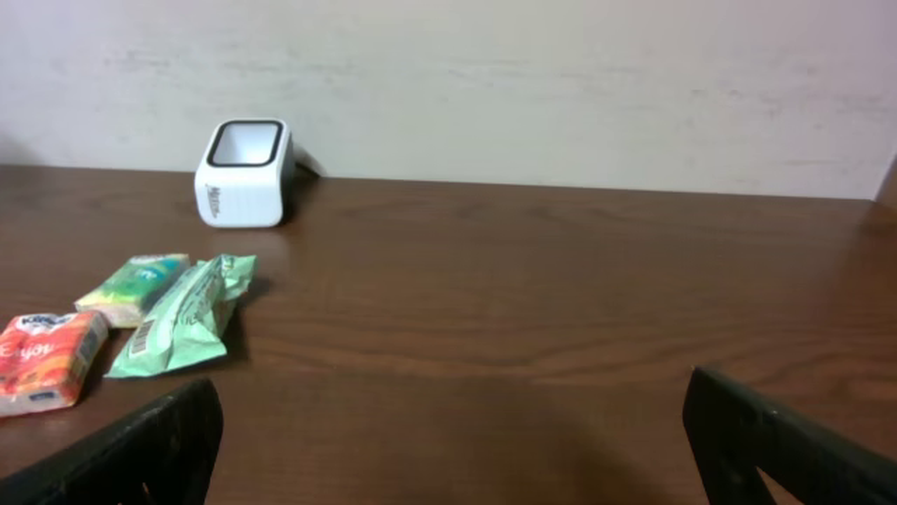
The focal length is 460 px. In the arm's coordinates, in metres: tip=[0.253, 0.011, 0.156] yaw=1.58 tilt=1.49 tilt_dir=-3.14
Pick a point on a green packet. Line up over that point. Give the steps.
Green packet: pixel (175, 341)
Where the gripper would land: below the picture
Gap right in the picture ~ -0.177 m
Gap up in the picture ~ 0.164 m
Picture right, in the arm's axes = (cos(yaw), sin(yaw)) = (cos(1.58), sin(1.58)) = (-0.009, 1.000)
Picture up, in the arm's axes = (-sin(yaw), cos(yaw)) = (-1.000, -0.009)
Move = gap right * picture right + gap up * picture up = -0.177 * (-0.009, 1.000) + 0.164 * (-1.000, -0.009) = (-0.162, -0.178) m
Target = tip + move = (0.253, 0.011) + (-0.162, -0.178) = (0.091, -0.167) m
Distance to move = sqrt((-0.162)**2 + (-0.178)**2) = 0.241 m
Already lined up (within 0.02 m)? 0.241 >= 0.02, so no
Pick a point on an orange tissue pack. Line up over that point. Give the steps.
Orange tissue pack: pixel (51, 342)
Where the gripper would land: below the picture
Gap right in the picture ~ -0.258 m
Gap up in the picture ~ 0.161 m
Picture right, in the arm's axes = (cos(yaw), sin(yaw)) = (cos(1.58), sin(1.58)) = (-0.009, 1.000)
Picture up, in the arm's axes = (-sin(yaw), cos(yaw)) = (-1.000, -0.009)
Move = gap right * picture right + gap up * picture up = -0.258 * (-0.009, 1.000) + 0.161 * (-1.000, -0.009) = (-0.159, -0.259) m
Target = tip + move = (0.253, 0.011) + (-0.159, -0.259) = (0.094, -0.248) m
Distance to move = sqrt((-0.159)**2 + (-0.259)**2) = 0.304 m
Already lined up (within 0.02 m)? 0.304 >= 0.02, so no
